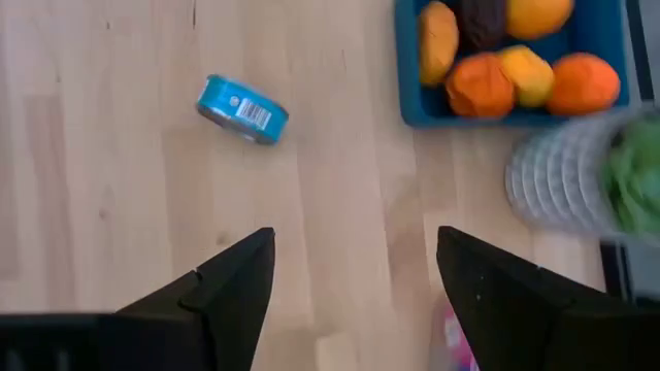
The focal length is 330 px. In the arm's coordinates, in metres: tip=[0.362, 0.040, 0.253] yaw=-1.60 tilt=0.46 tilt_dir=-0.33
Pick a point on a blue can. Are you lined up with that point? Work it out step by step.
Blue can: at (232, 104)
Going straight down, the gripper lands at: (303, 221)
Error right in the picture ≈ -0.069 m
Error up in the picture ≈ 0.106 m
Picture right, in the arm's axes = (cos(yaw), sin(yaw)) = (cos(-1.60), sin(-1.60)) = (-0.029, -1.000)
Picture up, in the arm's axes = (-sin(yaw), cos(yaw)) = (1.000, -0.029)
Move = error right × picture right + error up × picture up = -0.069 × (-0.029, -1.000) + 0.106 × (1.000, -0.029) = (0.108, 0.066) m
Goal = tip + move = (0.362, 0.040) + (0.108, 0.066) = (0.470, 0.106) m
Length of the move = √(0.108² + 0.066²) = 0.127 m
Lined up (within 0.02 m)? 0.127 ≥ 0.02, so no
